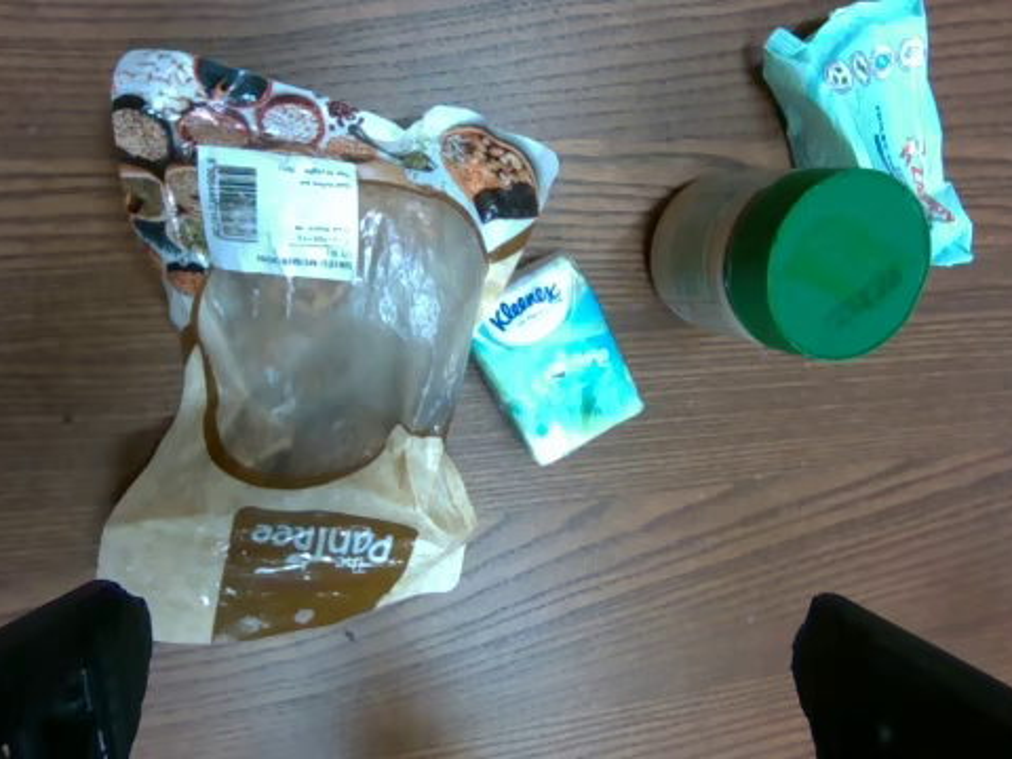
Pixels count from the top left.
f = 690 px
Which way could the teal tissue pack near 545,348 slide in the image and risk hitting the teal snack packet near 846,76, left or right?

Right.

Reading the photo row by row from the bottom, which of the teal snack packet near 846,76 or the green-lidded jar would you reach first?

The green-lidded jar.

With left and right reversed by mistake, which of the teal tissue pack or the teal snack packet near 846,76 would be picked as 'the one on the right'?

The teal tissue pack.

To push the green-lidded jar off the farther of the photo's left and right edges, which side of it do I poke, left or right?

Right.

To centre the green-lidded jar in the shot, which way should the camera pan, right or left?

Right.

